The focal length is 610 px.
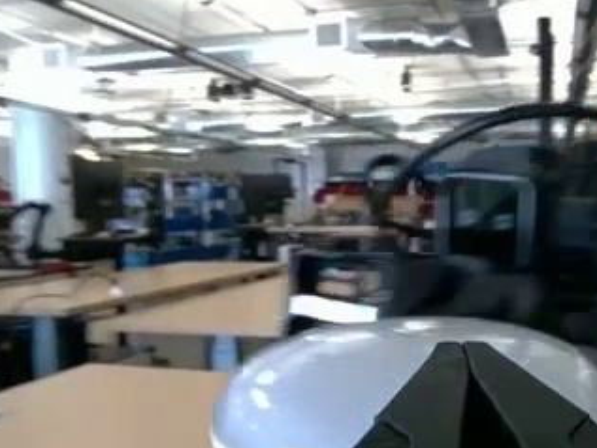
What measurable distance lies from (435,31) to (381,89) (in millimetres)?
866

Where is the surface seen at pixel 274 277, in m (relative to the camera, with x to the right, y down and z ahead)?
(-0.127, 0.311, 3.575)

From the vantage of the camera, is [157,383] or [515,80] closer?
[157,383]

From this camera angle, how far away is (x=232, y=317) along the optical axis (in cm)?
248.9

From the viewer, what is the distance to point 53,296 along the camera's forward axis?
2847 mm

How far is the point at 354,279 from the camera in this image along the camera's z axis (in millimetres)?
289

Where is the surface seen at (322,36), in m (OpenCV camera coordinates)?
(0.235, -1.622, 5.458)

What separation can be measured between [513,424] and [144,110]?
20.501 feet

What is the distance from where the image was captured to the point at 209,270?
363.8 centimetres

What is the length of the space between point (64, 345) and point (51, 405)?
144.4cm

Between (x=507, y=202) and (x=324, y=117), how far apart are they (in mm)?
5915

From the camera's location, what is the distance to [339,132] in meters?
6.119

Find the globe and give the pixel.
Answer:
[373, 394]

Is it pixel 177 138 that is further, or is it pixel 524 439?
pixel 177 138

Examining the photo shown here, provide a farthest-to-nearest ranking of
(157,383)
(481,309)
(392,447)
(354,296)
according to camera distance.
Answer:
(157,383) → (354,296) → (481,309) → (392,447)

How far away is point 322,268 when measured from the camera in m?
0.306

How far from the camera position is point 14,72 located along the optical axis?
5.845 m

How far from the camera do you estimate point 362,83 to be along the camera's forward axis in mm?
6013
